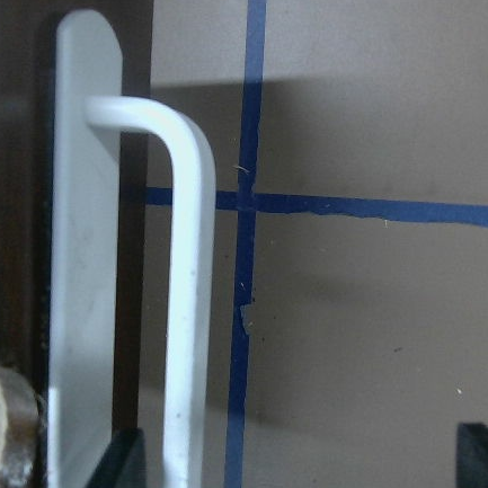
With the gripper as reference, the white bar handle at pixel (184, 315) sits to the left.
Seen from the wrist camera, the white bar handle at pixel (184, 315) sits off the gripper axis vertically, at 0.045m up.
